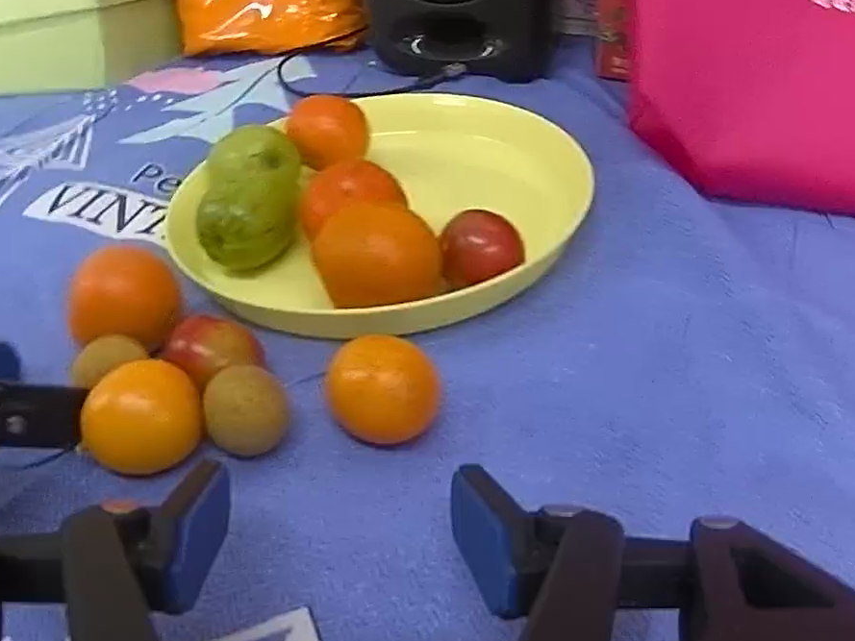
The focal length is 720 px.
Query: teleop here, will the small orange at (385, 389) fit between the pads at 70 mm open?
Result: Yes
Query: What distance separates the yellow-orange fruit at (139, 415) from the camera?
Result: About 18.9 cm
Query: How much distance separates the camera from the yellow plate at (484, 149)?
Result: About 34.7 cm
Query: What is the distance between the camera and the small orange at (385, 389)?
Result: About 19.5 cm
